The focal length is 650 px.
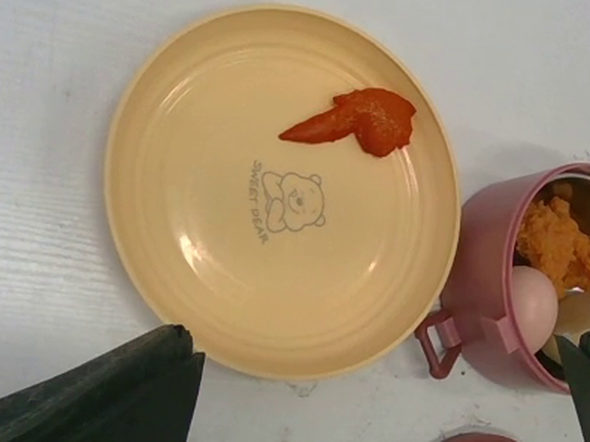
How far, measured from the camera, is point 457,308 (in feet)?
1.260

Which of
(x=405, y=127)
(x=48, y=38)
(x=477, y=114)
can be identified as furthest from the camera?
(x=477, y=114)

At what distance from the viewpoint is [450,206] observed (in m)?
0.386

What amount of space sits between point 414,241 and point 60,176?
0.635ft

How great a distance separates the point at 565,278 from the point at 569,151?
10.6cm

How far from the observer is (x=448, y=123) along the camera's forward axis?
0.423 metres

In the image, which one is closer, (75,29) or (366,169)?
(75,29)

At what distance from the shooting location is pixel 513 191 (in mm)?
376

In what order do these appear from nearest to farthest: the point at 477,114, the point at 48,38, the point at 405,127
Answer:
the point at 48,38, the point at 405,127, the point at 477,114

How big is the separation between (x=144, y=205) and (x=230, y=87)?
0.080 meters

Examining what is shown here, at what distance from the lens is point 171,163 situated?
0.344 meters

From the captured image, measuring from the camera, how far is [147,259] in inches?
12.94

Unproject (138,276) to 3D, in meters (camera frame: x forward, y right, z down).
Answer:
(0.316, -0.071, 0.027)

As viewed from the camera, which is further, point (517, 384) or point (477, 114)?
point (477, 114)

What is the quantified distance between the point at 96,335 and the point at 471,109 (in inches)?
10.69

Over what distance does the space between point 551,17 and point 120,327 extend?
372 millimetres

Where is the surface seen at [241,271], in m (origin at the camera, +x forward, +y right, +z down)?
(0.354, -0.027, 0.027)

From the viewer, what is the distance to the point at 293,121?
37.5cm

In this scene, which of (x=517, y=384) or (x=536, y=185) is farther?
(x=517, y=384)

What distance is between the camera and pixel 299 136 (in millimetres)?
373

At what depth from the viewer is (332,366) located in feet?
1.152

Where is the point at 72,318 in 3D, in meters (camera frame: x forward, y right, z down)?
(0.326, -0.104, 0.047)

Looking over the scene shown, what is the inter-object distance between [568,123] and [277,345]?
0.281m
